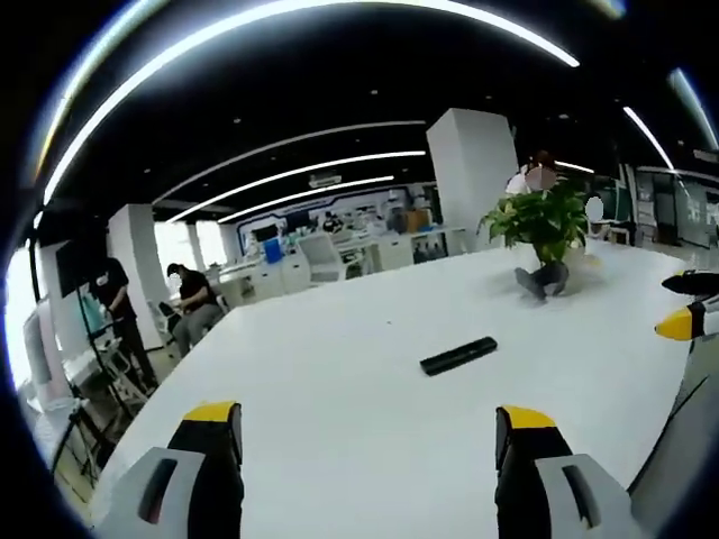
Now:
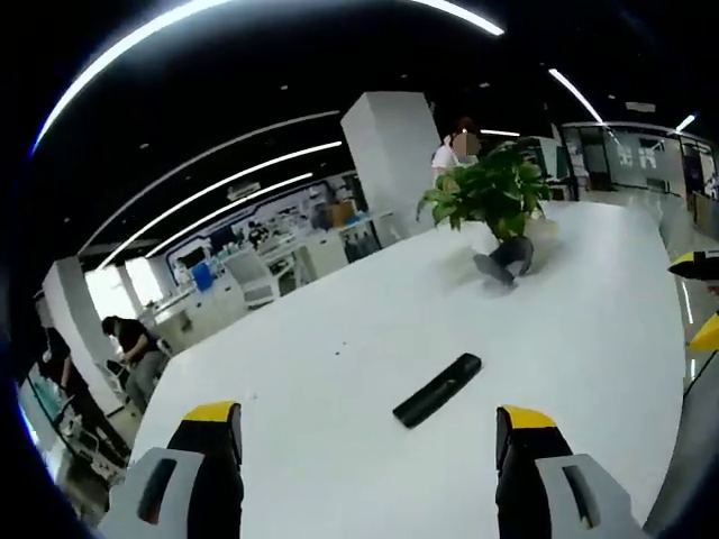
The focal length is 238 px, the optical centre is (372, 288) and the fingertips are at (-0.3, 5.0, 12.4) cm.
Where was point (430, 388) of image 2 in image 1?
[452, 354]
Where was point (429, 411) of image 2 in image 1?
[448, 367]
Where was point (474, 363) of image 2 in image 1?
[491, 345]
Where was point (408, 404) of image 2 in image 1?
[432, 360]
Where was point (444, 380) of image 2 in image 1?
[465, 350]
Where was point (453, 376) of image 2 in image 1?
[472, 349]
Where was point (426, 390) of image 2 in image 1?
[449, 354]
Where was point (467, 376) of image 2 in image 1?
[483, 352]
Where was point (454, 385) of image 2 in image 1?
[471, 355]
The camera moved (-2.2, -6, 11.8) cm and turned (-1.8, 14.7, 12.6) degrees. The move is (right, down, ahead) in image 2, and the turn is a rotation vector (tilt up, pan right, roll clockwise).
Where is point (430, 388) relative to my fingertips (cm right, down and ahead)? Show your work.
Match in image 1: (452, 354)
Lens distortion: too large to triangulate
Estimated depth ≈ 30.8 cm
Right of the camera ≈ 8.2 cm
Down from the camera ≈ 14.2 cm
From the fingertips = (right, down, depth) - fingertips = (8.2, 14.2, 30.8) - (-0.3, 5.0, 12.4) = (8.5, 9.2, 18.4) cm
Would closing now pinch that exact spot? no
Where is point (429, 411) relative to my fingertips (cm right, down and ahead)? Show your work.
Match in image 1: (448, 367)
Lens distortion: too large to triangulate
Estimated depth ≈ 27.9 cm
Right of the camera ≈ 7.6 cm
Down from the camera ≈ 16.4 cm
From the fingertips = (right, down, depth) - fingertips = (7.6, 16.4, 27.9) - (-0.3, 5.0, 12.4) = (7.9, 11.4, 15.5) cm
Would closing now pinch that exact spot? no
